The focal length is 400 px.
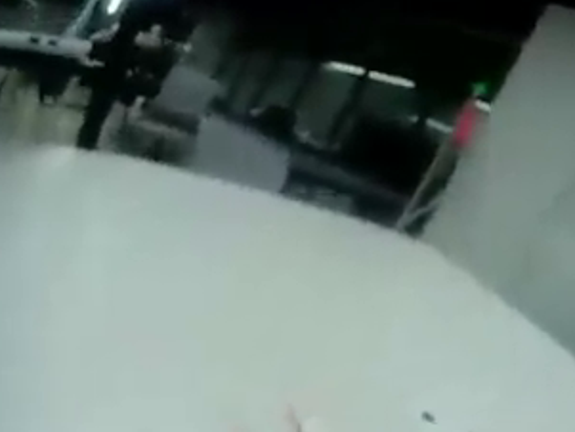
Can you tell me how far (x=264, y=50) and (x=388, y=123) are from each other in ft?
4.968

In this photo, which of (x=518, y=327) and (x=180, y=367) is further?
(x=518, y=327)

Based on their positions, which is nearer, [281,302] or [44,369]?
[44,369]

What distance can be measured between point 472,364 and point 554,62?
2696mm

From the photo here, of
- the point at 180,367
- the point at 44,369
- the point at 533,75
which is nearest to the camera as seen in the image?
the point at 44,369

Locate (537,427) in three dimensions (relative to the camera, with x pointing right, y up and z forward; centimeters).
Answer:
(23.2, -18.5, 28.4)

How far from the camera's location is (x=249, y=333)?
25.7cm

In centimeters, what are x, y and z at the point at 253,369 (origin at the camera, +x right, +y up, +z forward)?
(-2.1, -8.8, 22.1)

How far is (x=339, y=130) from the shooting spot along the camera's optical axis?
3.687 metres

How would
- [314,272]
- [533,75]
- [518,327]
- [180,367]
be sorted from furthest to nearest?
[533,75], [518,327], [314,272], [180,367]

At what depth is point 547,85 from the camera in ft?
7.198

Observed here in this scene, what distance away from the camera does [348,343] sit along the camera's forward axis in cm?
30.1

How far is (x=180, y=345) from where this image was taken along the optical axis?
0.708 feet

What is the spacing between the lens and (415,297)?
0.504m

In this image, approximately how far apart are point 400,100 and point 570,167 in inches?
62.20

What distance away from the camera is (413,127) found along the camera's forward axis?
313.1 cm

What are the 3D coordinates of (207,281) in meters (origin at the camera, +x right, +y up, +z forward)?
(-0.062, -0.049, 0.304)

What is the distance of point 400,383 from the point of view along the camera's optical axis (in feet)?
0.891

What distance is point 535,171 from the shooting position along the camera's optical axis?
7.089ft

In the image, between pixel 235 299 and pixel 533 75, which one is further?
pixel 533 75

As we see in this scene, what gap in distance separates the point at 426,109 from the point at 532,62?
963 millimetres

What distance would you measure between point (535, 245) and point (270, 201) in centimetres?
204.1

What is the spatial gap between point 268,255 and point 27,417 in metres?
0.305
